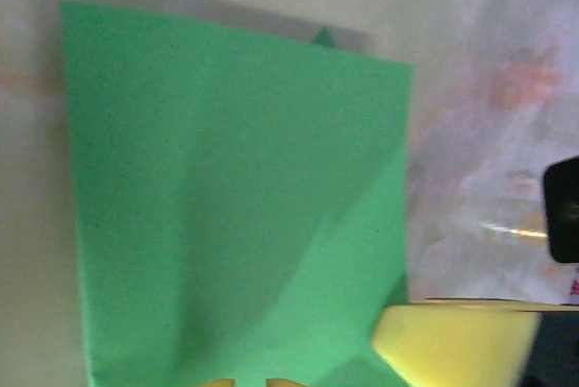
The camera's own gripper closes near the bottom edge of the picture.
In gripper coordinates, the offset from the fingertips to the green paper near (240, 155) is 0cm to the left, 4cm up and 3cm forward.
